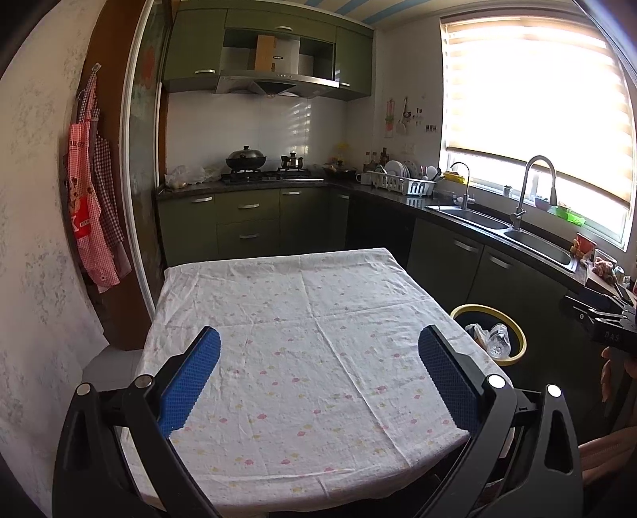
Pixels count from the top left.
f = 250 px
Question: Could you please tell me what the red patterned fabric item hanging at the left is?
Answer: It looks like a kitchen apron.

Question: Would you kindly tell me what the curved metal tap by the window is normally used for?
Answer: Supplying water for washing

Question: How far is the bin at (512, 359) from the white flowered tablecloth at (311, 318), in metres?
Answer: 0.45 m

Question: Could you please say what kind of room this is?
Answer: A home kitchen

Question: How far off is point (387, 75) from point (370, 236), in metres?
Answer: 1.51 m

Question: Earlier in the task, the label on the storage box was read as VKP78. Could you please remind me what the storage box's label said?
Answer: The storage box's label said VKP78.

